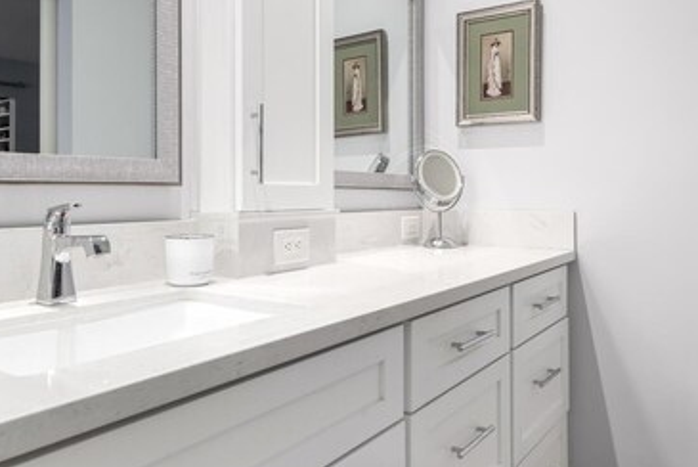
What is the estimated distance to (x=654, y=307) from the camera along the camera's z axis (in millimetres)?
1819

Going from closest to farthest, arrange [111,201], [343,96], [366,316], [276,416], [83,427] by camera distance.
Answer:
[83,427] < [276,416] < [366,316] < [111,201] < [343,96]

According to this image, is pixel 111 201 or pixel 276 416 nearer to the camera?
pixel 276 416

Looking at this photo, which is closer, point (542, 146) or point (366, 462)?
point (366, 462)

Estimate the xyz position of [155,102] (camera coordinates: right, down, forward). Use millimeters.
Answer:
(-418, -285, 1261)

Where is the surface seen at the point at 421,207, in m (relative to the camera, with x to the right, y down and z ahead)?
(0.28, -0.10, 2.26)

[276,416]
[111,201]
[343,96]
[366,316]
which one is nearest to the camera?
[276,416]

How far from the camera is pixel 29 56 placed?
3.49ft

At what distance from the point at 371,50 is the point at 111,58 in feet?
3.34

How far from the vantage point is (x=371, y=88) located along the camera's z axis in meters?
2.00

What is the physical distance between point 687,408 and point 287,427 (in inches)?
58.5

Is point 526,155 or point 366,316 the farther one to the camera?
point 526,155

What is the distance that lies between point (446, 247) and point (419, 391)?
987mm

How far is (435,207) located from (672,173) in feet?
2.42

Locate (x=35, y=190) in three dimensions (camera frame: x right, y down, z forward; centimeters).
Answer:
(-57, -8, 108)

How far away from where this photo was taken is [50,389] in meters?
0.56

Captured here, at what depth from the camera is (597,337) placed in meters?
1.92

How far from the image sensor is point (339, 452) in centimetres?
88

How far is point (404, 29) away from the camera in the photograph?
2.14m

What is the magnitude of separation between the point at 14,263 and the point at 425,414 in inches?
30.2

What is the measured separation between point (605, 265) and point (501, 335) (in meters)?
0.65

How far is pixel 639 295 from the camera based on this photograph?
184 centimetres

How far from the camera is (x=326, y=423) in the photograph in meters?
0.86
